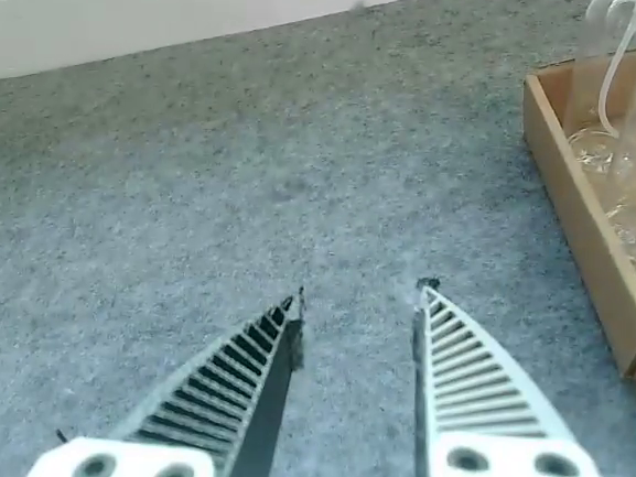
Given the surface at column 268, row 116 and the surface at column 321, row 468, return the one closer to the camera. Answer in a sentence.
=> That's the surface at column 321, row 468.
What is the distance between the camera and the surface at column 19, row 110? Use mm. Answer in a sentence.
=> It's about 428mm away.
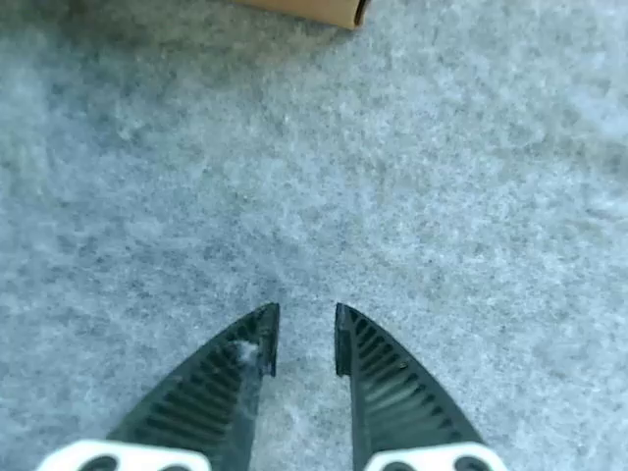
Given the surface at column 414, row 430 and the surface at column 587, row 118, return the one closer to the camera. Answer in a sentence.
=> That's the surface at column 414, row 430.
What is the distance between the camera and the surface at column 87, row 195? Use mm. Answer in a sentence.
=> It's about 127mm away.
